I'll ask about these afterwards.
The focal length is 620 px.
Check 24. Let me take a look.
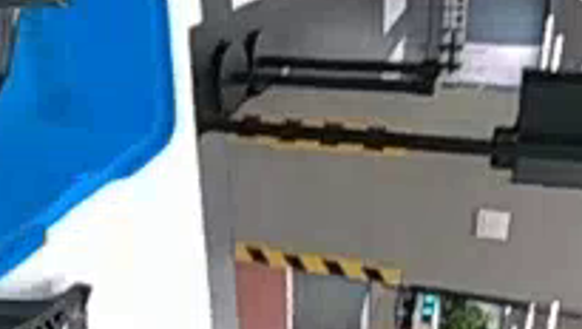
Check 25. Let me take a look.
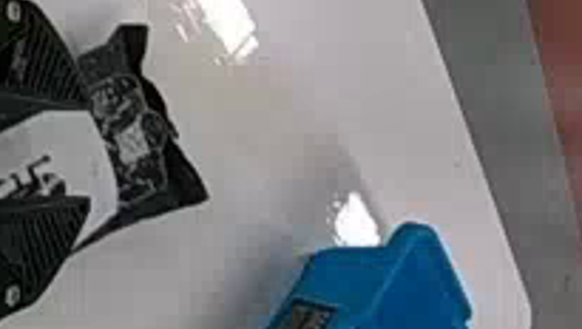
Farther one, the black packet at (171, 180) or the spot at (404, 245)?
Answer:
The spot at (404, 245)
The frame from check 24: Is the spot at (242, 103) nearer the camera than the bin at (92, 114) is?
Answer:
No
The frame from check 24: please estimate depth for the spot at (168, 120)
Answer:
46 centimeters
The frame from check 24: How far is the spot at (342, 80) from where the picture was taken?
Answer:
253 centimeters
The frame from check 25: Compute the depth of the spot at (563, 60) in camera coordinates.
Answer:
300 centimeters
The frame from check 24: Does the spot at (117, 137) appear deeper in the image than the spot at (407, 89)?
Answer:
No
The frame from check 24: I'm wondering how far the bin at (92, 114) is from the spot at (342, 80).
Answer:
213 centimeters
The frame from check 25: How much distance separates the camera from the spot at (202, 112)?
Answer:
32 centimeters
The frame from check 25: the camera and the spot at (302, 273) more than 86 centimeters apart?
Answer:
No
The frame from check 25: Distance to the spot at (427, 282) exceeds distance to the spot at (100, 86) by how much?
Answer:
15 centimeters
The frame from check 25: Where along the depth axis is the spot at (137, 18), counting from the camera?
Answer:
29 centimeters
